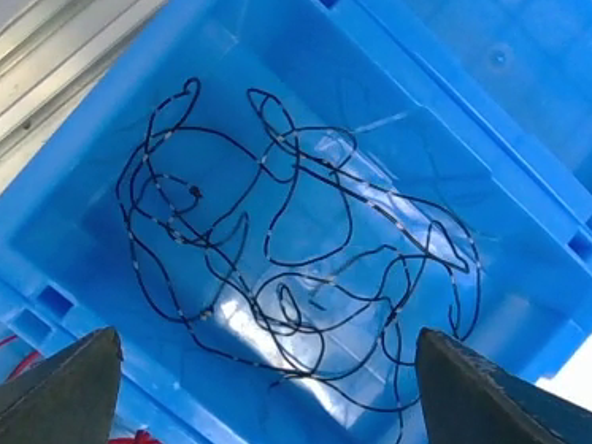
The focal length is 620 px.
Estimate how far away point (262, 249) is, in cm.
32.9
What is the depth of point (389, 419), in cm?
34.8
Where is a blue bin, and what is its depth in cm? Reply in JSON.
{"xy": [257, 61], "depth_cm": 31.2}
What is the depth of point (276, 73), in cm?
31.3
